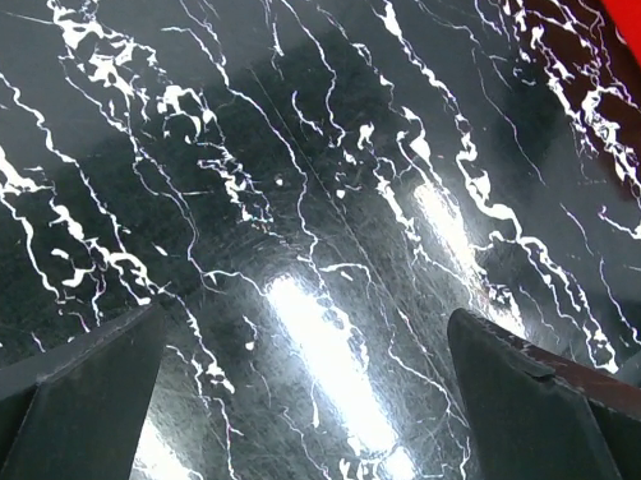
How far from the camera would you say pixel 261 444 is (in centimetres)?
35.9

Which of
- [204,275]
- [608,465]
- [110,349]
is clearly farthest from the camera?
[204,275]

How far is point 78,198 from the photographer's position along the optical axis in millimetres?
353

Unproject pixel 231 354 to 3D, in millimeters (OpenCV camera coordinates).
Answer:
(-65, 84, 363)

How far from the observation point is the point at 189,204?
0.369 m

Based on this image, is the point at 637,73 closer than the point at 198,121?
No

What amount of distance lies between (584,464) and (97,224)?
0.346 meters

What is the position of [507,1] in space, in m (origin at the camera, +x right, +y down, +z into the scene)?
(0.166, -0.211, 0.449)

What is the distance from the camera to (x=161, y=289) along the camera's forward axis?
1.173 feet

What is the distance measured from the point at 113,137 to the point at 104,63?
57 millimetres

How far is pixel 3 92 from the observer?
0.351 m

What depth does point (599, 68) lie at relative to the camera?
462 millimetres

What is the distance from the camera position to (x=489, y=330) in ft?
0.397

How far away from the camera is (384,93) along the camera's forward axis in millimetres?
413

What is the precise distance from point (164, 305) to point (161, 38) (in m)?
0.202

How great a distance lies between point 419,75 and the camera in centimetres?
42.2

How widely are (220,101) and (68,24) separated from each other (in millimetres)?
122

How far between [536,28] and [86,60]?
1.248 feet

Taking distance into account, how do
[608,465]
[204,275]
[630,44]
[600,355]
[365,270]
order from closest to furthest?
[608,465], [204,275], [365,270], [600,355], [630,44]

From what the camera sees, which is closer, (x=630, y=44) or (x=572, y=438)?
(x=572, y=438)

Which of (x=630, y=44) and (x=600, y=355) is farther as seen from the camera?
(x=630, y=44)

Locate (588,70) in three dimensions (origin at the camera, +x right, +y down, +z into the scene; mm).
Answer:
(243, -154, 459)

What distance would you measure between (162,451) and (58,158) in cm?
22.2
